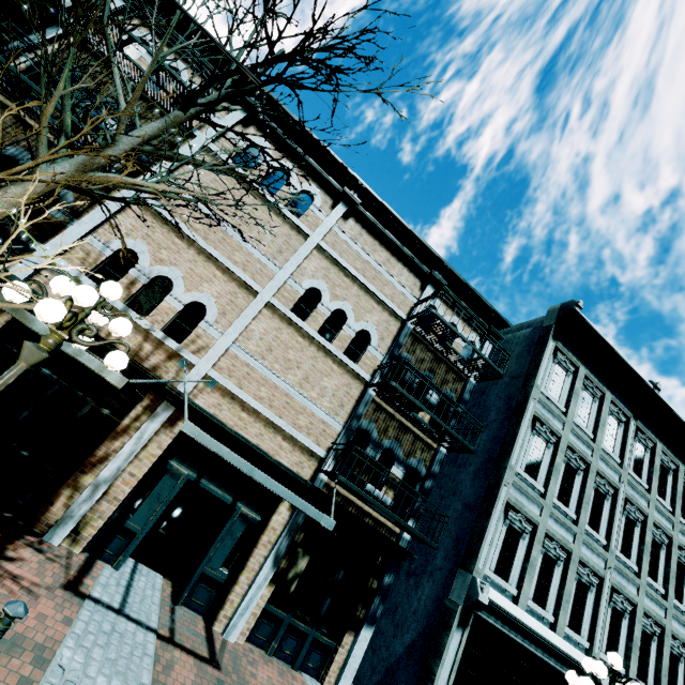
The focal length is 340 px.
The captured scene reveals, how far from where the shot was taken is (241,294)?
908 cm

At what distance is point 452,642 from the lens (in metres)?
8.24

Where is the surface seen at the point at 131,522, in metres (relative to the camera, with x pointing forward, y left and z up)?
(7.14, 4.40, -3.76)

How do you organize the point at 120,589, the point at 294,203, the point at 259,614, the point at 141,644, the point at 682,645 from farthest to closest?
the point at 682,645 → the point at 294,203 → the point at 259,614 → the point at 120,589 → the point at 141,644

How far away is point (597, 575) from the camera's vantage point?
1088 cm

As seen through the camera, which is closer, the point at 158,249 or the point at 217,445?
the point at 217,445

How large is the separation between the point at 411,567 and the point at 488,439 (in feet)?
15.6

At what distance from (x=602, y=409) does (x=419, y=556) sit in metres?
8.64

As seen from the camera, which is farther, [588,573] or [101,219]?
[588,573]

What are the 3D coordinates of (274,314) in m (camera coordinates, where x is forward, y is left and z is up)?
(9.34, 1.85, 0.77)

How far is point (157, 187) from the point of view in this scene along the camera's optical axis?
4.42m

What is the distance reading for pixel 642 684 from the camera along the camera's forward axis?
1059cm

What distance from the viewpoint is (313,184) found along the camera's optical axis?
10836 millimetres

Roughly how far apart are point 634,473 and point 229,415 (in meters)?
14.7

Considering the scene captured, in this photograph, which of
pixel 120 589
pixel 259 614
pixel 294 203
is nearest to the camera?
pixel 120 589

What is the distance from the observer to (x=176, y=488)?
7.59m

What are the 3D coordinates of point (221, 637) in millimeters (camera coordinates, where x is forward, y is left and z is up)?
(7039, 2497, -6060)

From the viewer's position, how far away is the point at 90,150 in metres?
3.75

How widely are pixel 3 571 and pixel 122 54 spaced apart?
36.5 ft

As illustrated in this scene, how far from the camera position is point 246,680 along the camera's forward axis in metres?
6.17

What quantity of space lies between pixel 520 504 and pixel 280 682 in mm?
7478

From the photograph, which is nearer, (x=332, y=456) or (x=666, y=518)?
(x=332, y=456)

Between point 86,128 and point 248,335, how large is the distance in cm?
567
